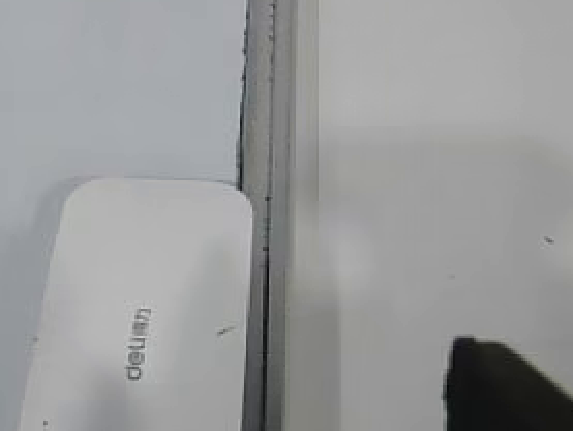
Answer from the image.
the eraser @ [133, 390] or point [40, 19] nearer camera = eraser @ [133, 390]
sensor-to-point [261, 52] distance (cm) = 39.8
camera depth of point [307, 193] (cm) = 36.6
